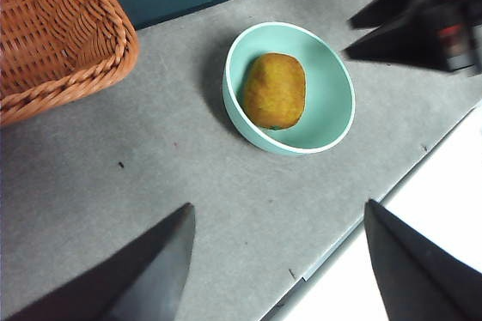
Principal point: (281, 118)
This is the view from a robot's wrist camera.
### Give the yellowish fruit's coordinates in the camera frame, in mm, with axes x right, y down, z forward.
(-7, -23, 327)

